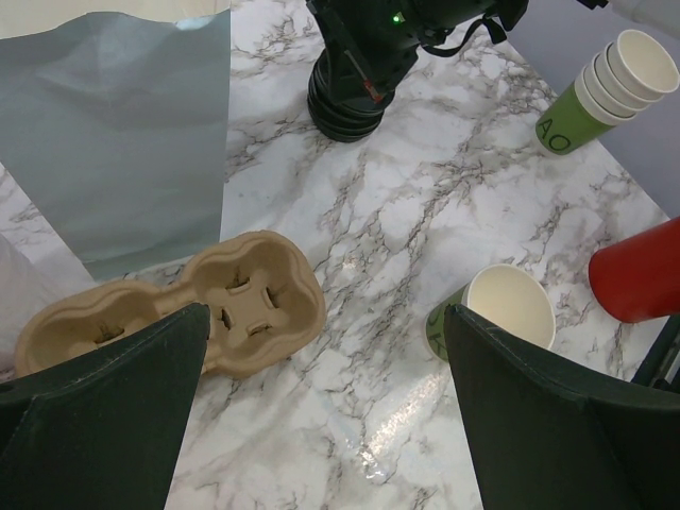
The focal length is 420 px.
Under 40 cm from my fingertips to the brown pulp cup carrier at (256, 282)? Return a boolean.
True
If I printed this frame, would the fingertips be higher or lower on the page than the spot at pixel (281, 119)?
Lower.
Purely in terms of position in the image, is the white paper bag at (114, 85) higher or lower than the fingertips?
Higher.
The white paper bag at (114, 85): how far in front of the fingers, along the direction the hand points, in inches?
~3.6 in.
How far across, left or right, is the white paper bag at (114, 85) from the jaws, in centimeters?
9.3 cm to the left.
